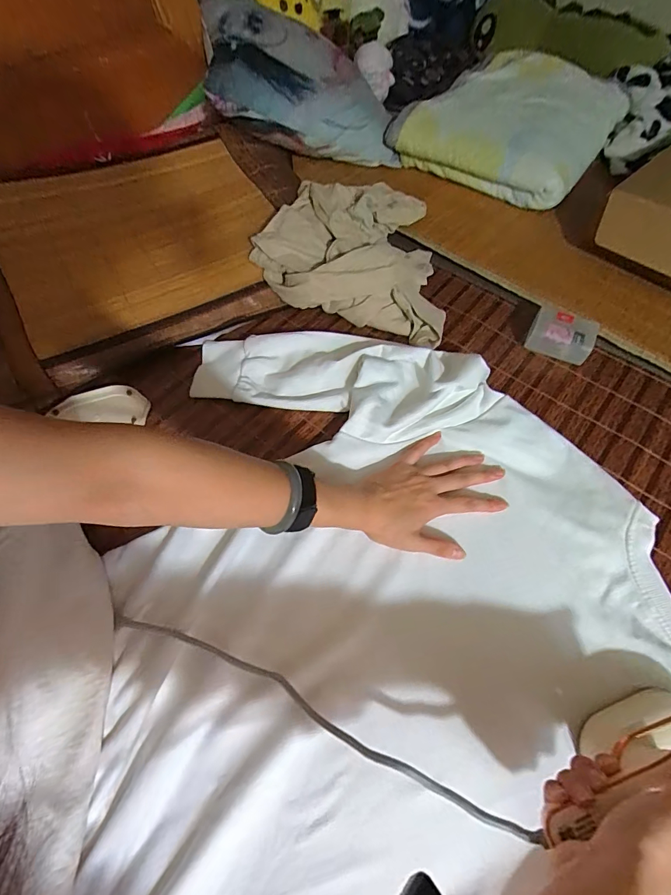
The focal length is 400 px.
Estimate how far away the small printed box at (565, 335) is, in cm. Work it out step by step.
Edge pixels: (531, 324), (593, 348)
True size: about 9.7 cm
Size in the image = sqrt((593 - 531)^2 + (348 - 324)^2) = 66 px
Depth = focal length * true size / size in the image = 400 * 9.7 / 66 = 58.8 cm
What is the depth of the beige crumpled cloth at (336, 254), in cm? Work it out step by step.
Edge pixels: (250, 259), (431, 259)
True size: about 28.8 cm
Size in the image = 431 - 250 = 181 px
Depth = focal length * true size / size in the image = 400 * 28.8 / 181 = 63.6 cm
